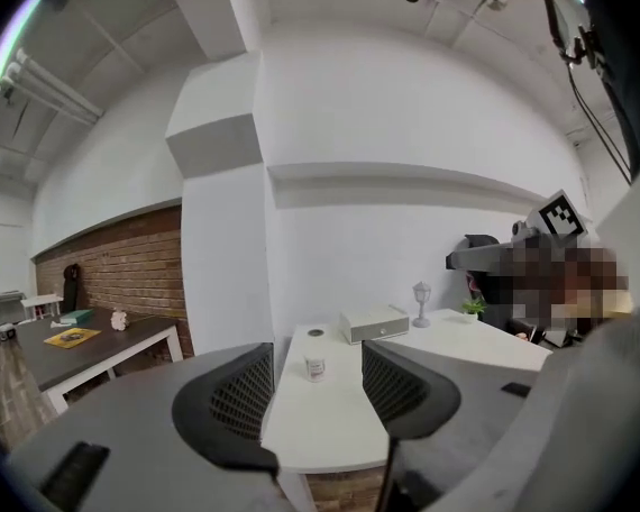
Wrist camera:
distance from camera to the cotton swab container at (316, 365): 373mm
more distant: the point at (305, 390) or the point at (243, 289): the point at (243, 289)
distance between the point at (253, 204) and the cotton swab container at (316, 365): 604mm
